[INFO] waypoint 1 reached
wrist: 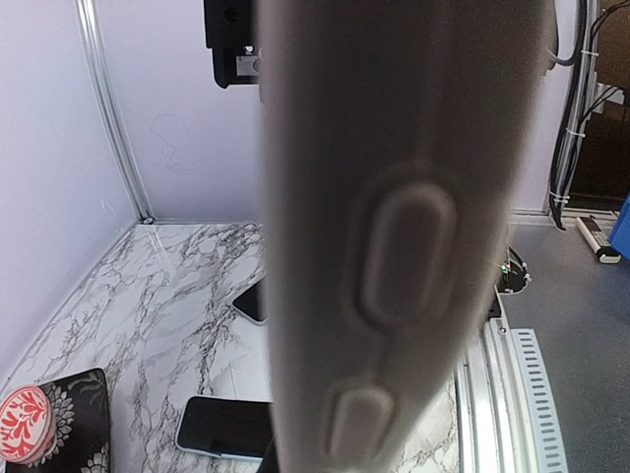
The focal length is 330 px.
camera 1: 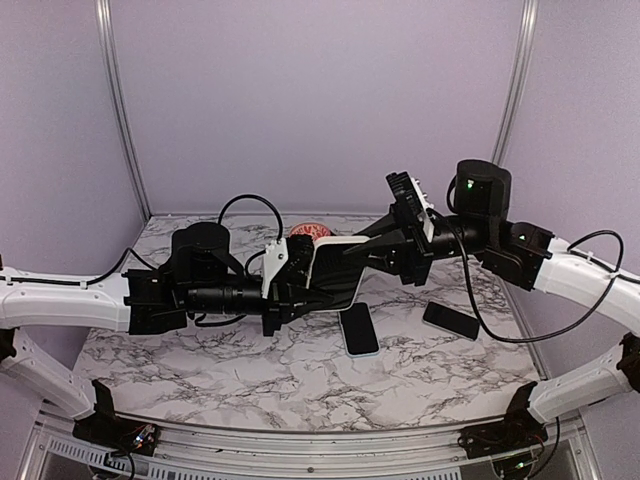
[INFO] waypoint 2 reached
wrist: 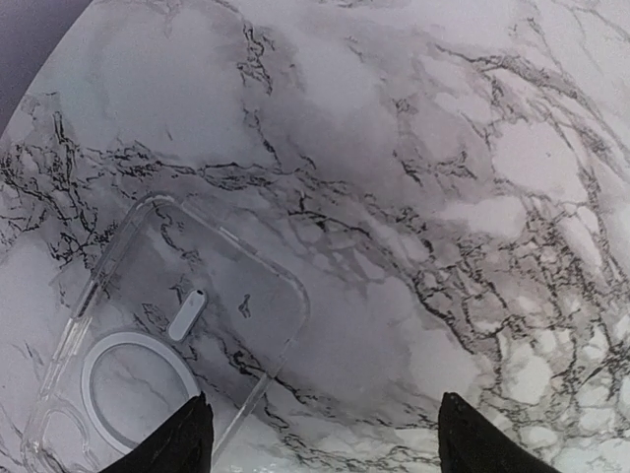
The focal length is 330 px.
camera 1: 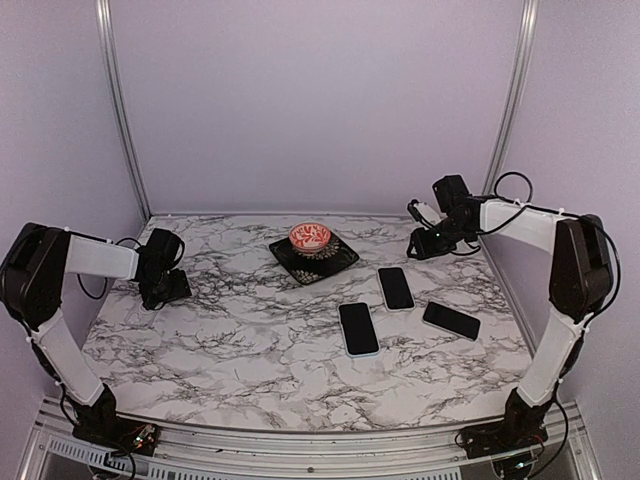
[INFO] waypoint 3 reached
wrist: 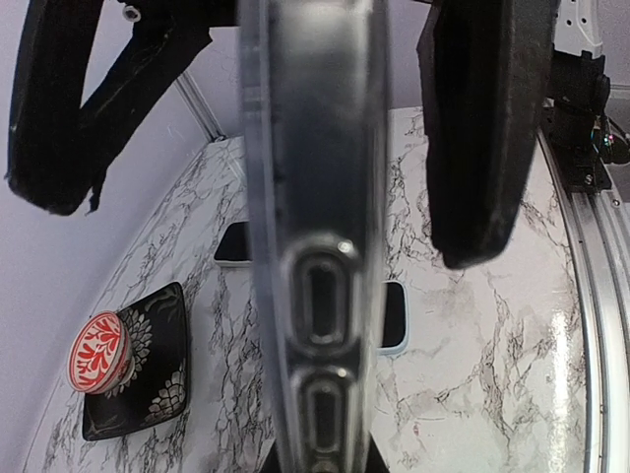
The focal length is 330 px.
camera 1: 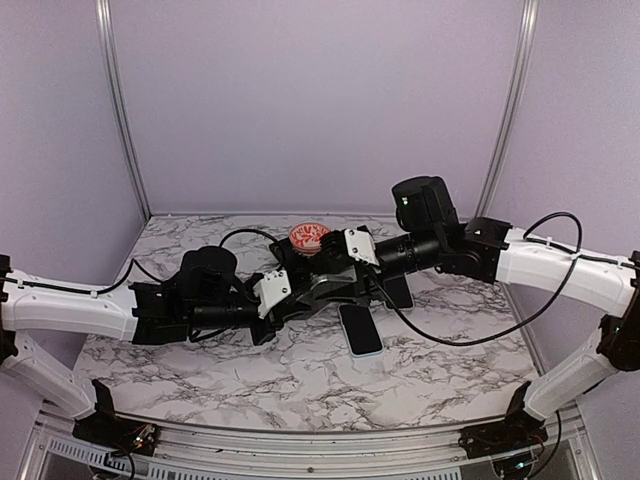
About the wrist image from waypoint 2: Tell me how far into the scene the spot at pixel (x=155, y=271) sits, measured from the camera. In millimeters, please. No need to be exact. Approximately 114 mm.
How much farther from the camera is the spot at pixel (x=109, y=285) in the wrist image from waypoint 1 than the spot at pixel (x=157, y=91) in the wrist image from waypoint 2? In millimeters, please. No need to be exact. 445 mm.
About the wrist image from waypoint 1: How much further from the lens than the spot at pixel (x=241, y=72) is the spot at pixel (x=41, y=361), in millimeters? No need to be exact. Approximately 294 mm.
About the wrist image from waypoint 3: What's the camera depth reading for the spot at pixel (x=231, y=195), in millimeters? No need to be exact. Approximately 560 mm.
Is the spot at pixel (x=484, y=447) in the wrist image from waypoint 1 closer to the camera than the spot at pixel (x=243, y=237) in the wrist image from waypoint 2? No.
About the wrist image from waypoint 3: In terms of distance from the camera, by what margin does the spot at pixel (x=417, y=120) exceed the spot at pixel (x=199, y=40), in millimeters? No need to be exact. Approximately 432 mm.
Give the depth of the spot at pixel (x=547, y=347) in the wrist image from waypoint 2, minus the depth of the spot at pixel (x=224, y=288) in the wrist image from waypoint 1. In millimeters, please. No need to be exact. -422 mm.
